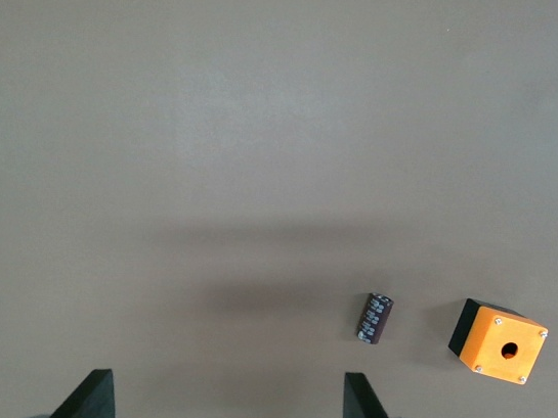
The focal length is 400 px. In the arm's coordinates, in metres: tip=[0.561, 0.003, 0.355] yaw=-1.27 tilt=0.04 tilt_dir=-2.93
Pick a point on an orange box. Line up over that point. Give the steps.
Orange box: pixel (496, 339)
Spot straight below the gripper: (248, 242)
Offset right in the picture ≈ 0.299 m
Offset up in the picture ≈ -0.113 m
Picture right, in the arm's axes = (cos(yaw), sin(yaw)) = (cos(-1.27), sin(-1.27)) = (0.296, -0.955)
Picture up, in the arm's axes = (-sin(yaw), cos(yaw)) = (0.955, 0.296)
Move = offset right × picture right + offset up × picture up = 0.299 × (0.296, -0.955) + (-0.113) × (0.955, 0.296) = (-0.019, -0.319) m
Target = tip + move = (0.561, 0.003) + (-0.019, -0.319) = (0.542, -0.316) m
Length of the move = √((-0.019)² + (-0.319)²) = 0.320 m
Lined up to begin with (within 0.02 m)? 0.320 ≥ 0.02, so no
